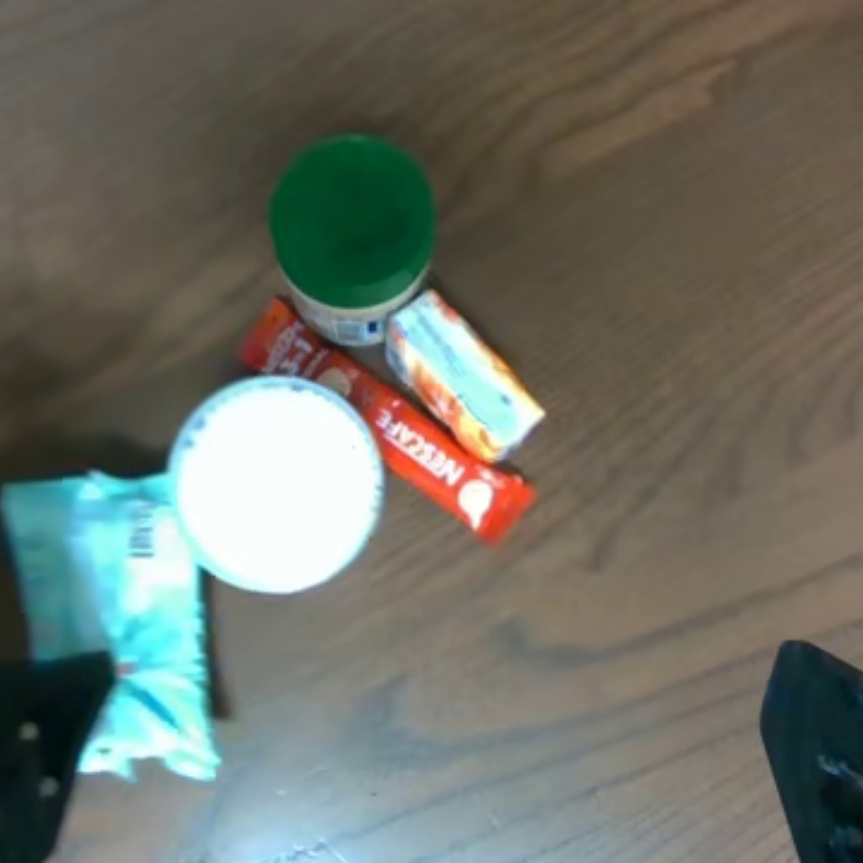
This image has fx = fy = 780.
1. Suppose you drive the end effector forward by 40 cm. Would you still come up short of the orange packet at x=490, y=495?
No.
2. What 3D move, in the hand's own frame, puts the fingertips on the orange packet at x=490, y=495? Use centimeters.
5.6 cm to the right, then 10.3 cm down, then 23.7 cm forward.
